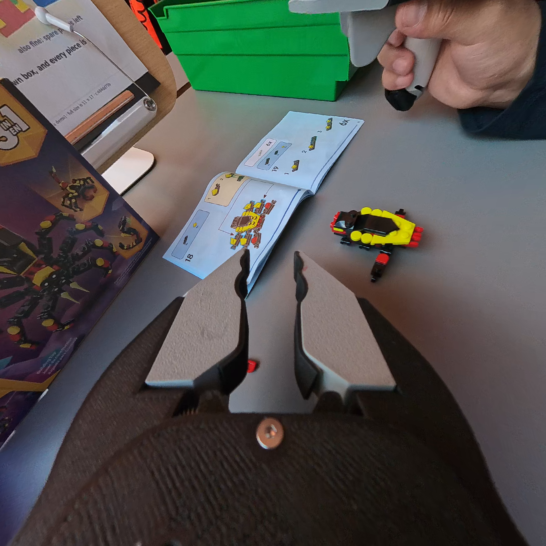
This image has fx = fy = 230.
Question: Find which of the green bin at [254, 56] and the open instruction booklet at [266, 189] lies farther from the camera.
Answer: Of the green bin at [254, 56] and the open instruction booklet at [266, 189], the one farther from the camera is the green bin.

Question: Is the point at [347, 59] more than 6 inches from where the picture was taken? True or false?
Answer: True

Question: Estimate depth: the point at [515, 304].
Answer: The z-distance from the camera to the point at [515, 304] is 6.0 inches.

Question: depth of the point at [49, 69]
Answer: The depth of the point at [49, 69] is 7.8 inches.

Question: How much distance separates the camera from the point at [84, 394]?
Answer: The distance from the camera to the point at [84, 394] is 6.9 inches.

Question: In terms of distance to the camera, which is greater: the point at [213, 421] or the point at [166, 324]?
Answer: In terms of distance to the camera, between the point at [213, 421] and the point at [166, 324] the larger belongs to the point at [166, 324].

